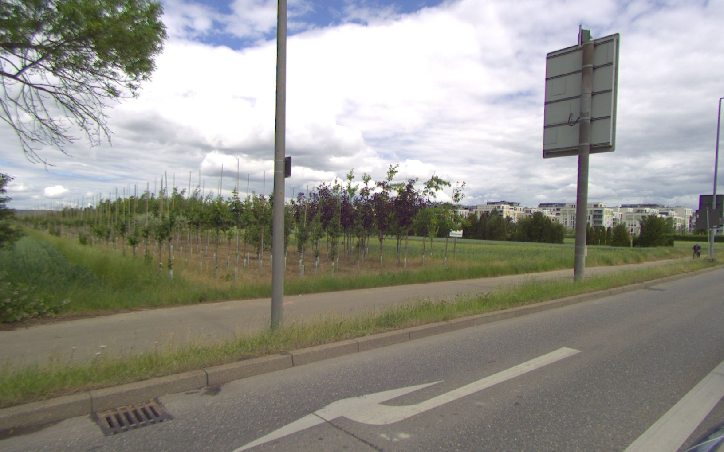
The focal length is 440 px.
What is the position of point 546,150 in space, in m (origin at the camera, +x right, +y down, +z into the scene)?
(6.33, -2.51, 15.47)

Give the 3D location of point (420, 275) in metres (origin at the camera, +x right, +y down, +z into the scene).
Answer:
(2.39, 2.00, 18.34)

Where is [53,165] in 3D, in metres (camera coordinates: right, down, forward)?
(-6.44, -1.22, 8.94)

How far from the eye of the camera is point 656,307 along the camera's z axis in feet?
31.6

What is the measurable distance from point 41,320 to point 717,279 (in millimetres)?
20300

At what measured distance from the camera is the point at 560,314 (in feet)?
27.7

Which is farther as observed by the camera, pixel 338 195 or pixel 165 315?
pixel 338 195

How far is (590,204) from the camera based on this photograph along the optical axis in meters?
14.2

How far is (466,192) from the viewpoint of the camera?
1017 inches

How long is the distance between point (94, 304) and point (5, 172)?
3.22 m

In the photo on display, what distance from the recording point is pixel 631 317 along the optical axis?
8333 millimetres

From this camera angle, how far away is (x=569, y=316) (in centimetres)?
830

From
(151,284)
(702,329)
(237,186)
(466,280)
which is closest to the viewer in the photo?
(702,329)

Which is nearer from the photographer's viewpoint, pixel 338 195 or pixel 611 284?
pixel 611 284

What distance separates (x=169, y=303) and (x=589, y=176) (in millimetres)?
12811

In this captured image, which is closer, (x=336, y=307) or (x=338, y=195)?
(x=336, y=307)

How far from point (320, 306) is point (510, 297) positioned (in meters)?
4.68

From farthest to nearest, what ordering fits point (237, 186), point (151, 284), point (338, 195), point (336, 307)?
point (338, 195) → point (237, 186) → point (151, 284) → point (336, 307)

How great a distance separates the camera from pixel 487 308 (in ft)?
26.3

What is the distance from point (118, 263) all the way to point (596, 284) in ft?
50.2

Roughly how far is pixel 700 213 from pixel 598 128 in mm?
15176

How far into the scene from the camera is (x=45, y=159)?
8773mm

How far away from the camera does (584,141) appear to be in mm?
14156
